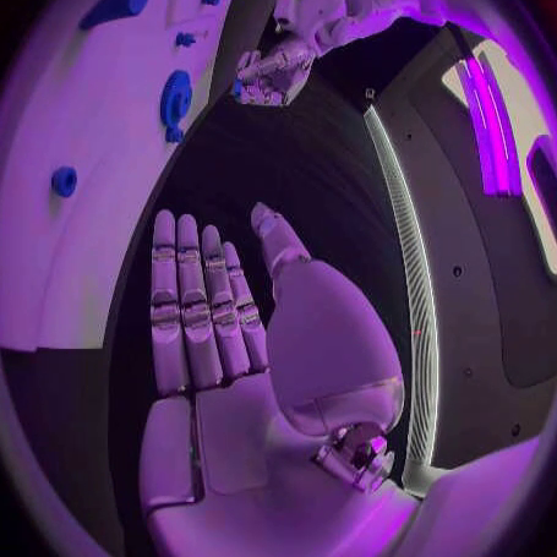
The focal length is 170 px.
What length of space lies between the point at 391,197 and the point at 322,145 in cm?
89.3

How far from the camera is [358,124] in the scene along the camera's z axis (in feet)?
5.518

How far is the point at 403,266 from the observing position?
1162 mm

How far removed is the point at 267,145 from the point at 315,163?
337 mm

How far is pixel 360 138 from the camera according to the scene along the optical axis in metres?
1.527

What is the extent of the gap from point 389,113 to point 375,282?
80.98 inches

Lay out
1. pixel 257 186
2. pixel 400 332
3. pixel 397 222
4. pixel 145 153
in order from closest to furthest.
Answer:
1. pixel 145 153
2. pixel 257 186
3. pixel 400 332
4. pixel 397 222

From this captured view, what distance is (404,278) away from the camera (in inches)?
44.11

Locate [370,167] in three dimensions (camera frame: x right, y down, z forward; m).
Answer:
(0.935, -0.911, 1.395)

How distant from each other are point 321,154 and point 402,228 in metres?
0.916

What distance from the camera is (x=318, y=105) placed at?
4.242 feet

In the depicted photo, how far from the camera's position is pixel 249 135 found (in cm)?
75.2

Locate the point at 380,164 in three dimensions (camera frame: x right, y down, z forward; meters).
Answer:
(1.211, -1.088, 1.582)

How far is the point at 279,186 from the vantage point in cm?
75.7

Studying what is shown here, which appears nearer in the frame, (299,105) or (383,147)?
(299,105)

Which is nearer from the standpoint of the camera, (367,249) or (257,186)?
(257,186)

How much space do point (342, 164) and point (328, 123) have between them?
0.478 meters

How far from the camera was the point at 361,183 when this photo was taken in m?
1.190

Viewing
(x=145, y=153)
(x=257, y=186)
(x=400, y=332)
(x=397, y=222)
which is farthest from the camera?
(x=397, y=222)

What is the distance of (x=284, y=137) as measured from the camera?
885 millimetres

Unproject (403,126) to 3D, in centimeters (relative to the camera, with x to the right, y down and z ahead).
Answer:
(149.5, -145.7, 132.4)

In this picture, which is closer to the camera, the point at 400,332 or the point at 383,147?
the point at 400,332

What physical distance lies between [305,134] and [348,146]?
56.4 centimetres
